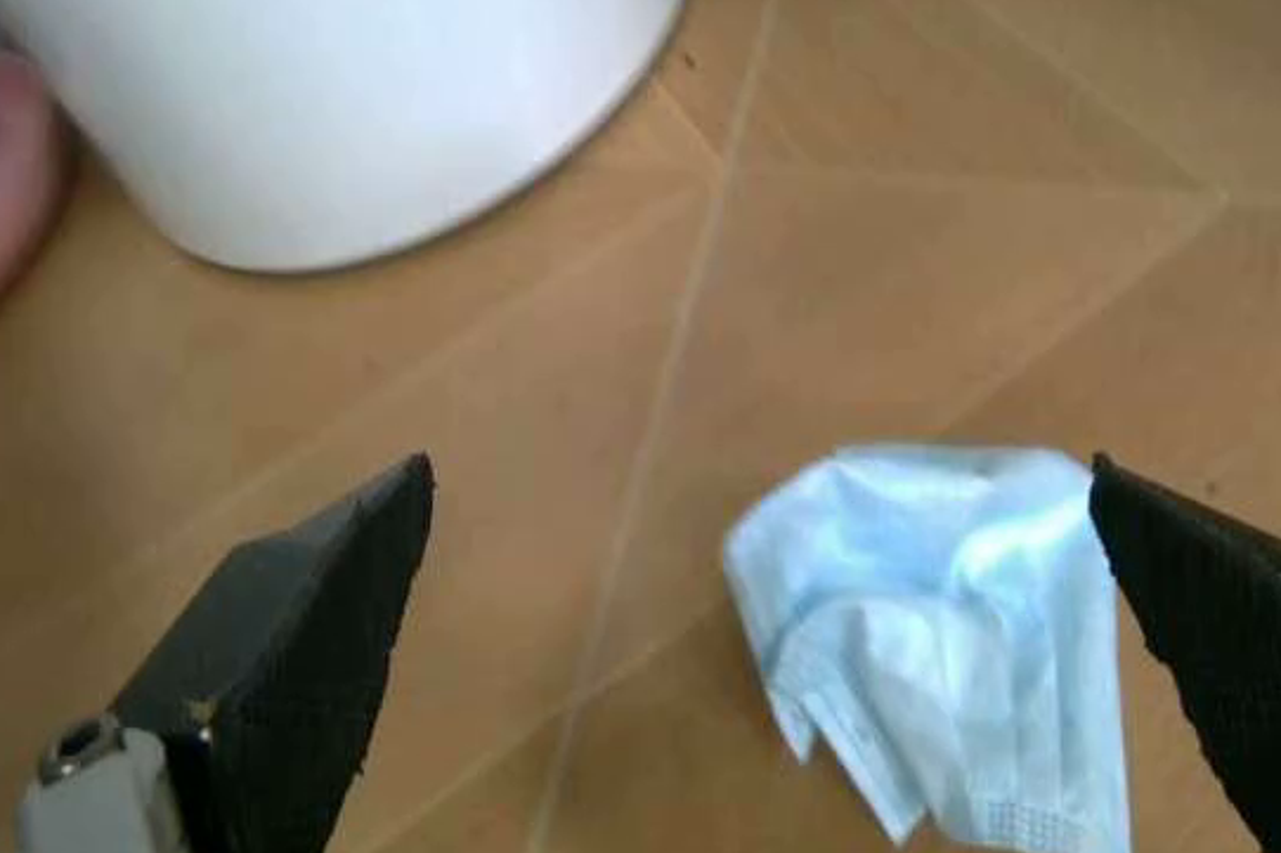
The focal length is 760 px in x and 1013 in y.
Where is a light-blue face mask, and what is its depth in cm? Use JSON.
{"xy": [925, 591], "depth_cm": 20.6}
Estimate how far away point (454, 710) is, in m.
0.253
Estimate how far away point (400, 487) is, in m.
0.106
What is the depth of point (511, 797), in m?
0.237
